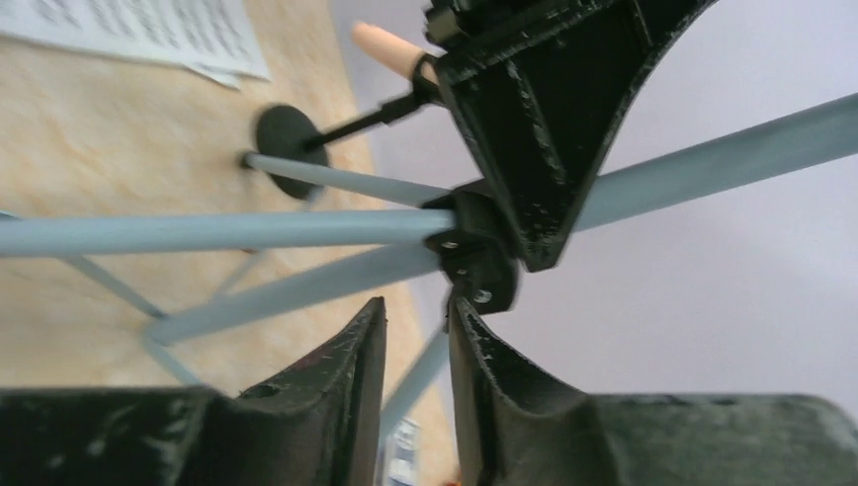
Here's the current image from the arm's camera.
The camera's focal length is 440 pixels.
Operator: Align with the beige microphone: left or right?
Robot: It's left for the beige microphone.
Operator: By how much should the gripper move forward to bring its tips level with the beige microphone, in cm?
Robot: It's 36.1cm.
